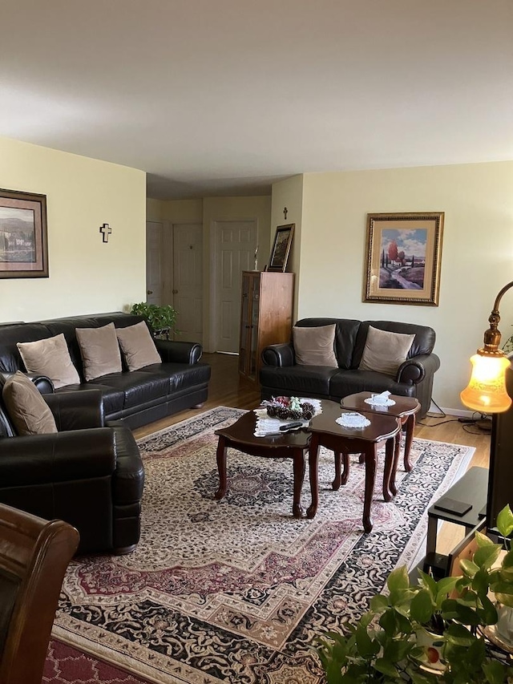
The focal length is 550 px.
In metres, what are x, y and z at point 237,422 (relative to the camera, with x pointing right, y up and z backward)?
(-0.12, -0.52, -3.59)

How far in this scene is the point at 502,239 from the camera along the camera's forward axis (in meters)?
5.32

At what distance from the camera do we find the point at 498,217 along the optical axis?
5309 millimetres

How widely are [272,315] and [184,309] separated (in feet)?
10.3

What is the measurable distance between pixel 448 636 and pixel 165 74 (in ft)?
10.1

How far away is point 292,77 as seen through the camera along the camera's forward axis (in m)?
3.02

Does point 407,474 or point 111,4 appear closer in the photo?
point 111,4

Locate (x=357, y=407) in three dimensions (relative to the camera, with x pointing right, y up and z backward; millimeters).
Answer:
(704, -460, -3844)

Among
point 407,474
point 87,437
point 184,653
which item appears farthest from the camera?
point 407,474

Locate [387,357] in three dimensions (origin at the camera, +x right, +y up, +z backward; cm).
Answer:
(128, -15, -536)

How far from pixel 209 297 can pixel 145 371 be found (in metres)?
3.85

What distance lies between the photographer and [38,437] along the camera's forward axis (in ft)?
8.63

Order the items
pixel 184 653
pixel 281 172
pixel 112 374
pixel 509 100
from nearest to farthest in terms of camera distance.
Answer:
pixel 184 653, pixel 509 100, pixel 112 374, pixel 281 172

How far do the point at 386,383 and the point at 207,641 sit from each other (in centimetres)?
323

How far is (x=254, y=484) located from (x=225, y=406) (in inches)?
78.6

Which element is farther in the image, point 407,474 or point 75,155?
point 75,155

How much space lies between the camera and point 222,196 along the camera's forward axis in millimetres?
8352

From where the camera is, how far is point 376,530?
10.1ft

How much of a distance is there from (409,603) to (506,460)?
28.8 inches

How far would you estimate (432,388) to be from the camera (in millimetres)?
5719

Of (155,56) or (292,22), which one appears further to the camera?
(155,56)

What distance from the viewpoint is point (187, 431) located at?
15.6 feet

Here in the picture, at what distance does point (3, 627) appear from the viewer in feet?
3.24
